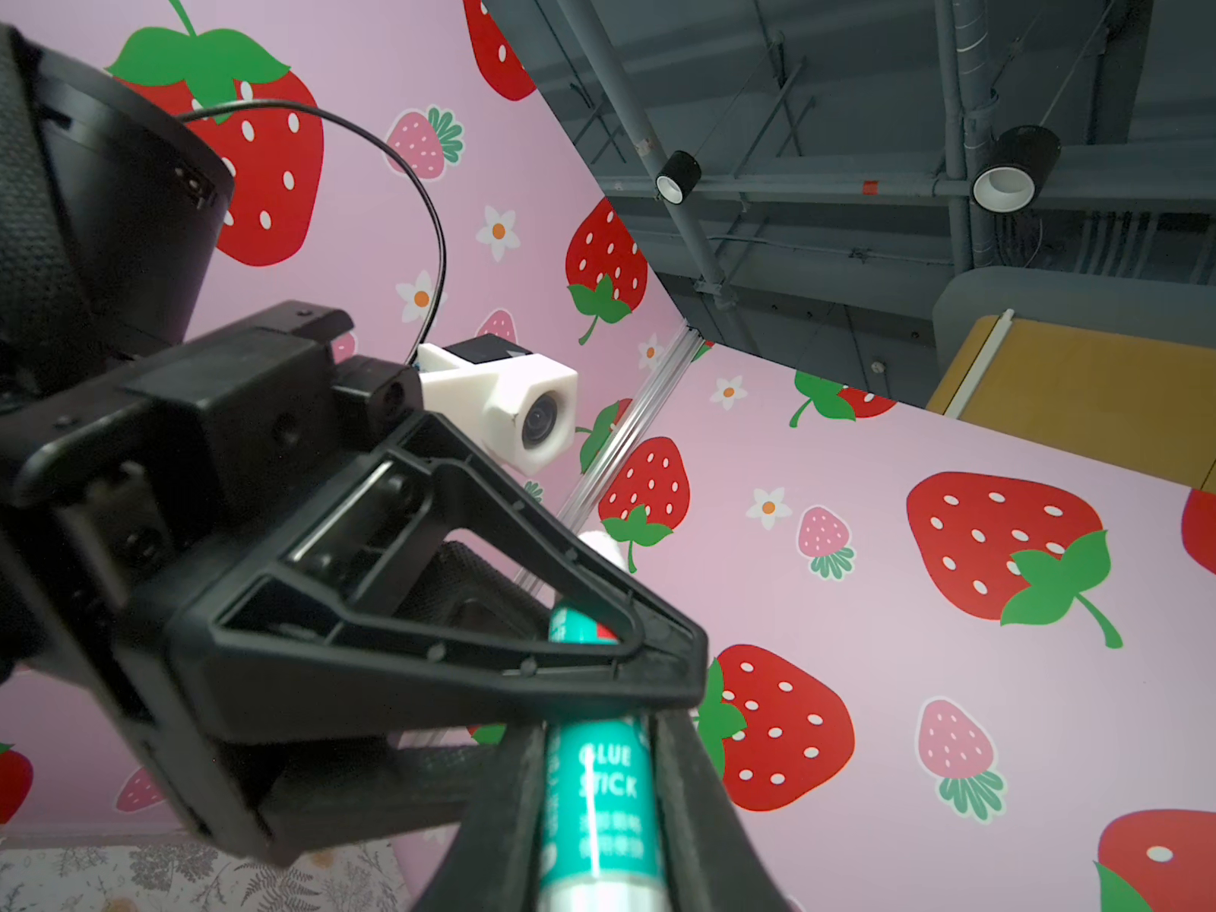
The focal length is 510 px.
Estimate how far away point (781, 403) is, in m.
0.769
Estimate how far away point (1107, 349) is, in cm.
155.0
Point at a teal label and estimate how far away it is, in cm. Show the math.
Pixel: (602, 834)
Opposite edges: (544, 805), (655, 800)
Span in pixels = sqrt((655 - 544)**2 + (805 - 800)**2) = 111 px
True span ~ 1.7 cm
Distance from the camera = focal length * true span / span in pixels = 510 * 1.7 / 111 = 7.8 cm
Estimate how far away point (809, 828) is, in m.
0.522
